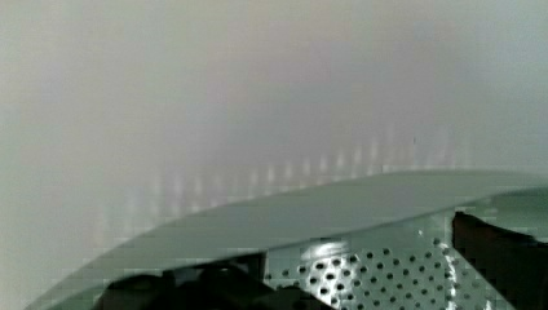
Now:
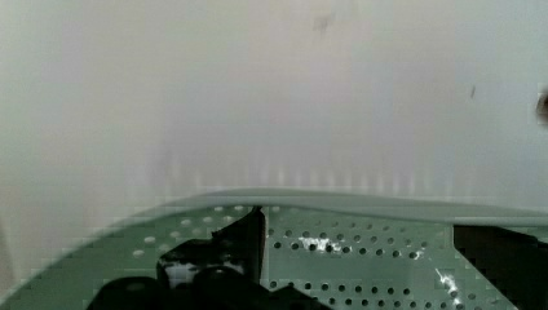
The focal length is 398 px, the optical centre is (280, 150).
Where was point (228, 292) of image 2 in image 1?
on the gripper
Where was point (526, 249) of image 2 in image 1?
on the gripper
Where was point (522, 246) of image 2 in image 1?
on the gripper
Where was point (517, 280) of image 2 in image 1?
on the gripper
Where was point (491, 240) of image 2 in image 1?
on the gripper
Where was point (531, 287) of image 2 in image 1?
on the gripper
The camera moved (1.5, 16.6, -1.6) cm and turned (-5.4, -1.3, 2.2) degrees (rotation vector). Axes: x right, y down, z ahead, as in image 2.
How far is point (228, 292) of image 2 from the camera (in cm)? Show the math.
In image 1: it moves with the camera, so can't triangulate
Estimated depth ≈ 9.4 cm
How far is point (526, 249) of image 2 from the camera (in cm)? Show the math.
In image 1: it moves with the camera, so can't triangulate
Estimated depth ≈ 12.6 cm
